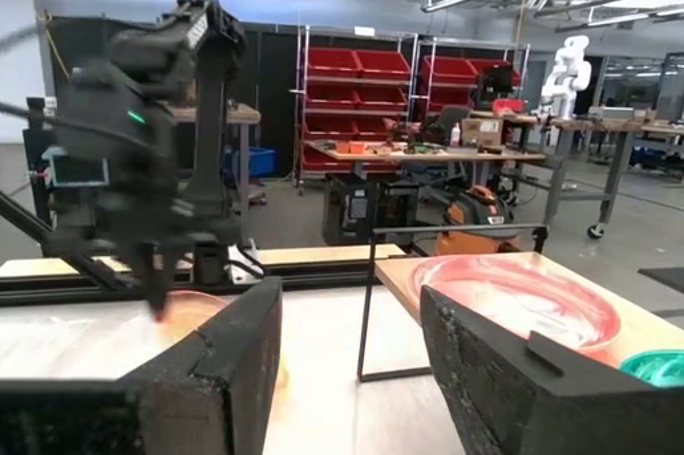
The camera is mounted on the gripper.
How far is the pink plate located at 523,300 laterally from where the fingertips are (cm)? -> Right by 17.4 cm
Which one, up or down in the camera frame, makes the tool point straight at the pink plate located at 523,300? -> Down
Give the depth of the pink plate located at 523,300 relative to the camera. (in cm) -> About 35.8 cm
